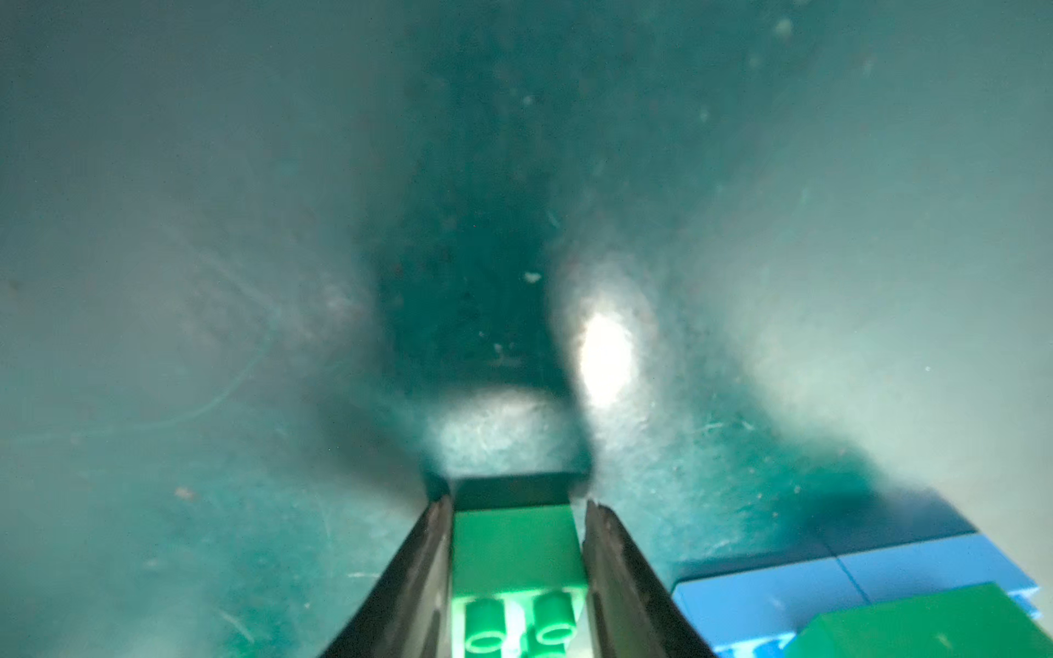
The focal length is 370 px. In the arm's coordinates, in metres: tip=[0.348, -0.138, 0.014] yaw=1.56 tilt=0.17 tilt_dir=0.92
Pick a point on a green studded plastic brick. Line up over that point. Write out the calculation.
Green studded plastic brick: pixel (521, 585)
Spot straight below the gripper: (522, 529)
Error right in the picture ≈ -0.003 m
Error up in the picture ≈ 0.007 m, ignoring height (the point only appears below the landing spot because of the viewpoint)
Picture right, in the arm's axes = (cos(yaw), sin(yaw)) = (cos(1.56), sin(1.56)) = (0.011, 1.000)
Picture up, in the arm's axes = (-sin(yaw), cos(yaw)) = (-1.000, 0.011)
Move = error right × picture right + error up × picture up = -0.003 × (0.011, 1.000) + 0.007 × (-1.000, 0.011) = (-0.007, -0.003) m
New position = tip + move = (0.348, -0.138) + (-0.007, -0.003) = (0.341, -0.141) m
Length of the move = √((-0.007)² + (-0.003)²) = 0.008 m
Lined up already (within 0.02 m)? 0.008 < 0.02, so yes
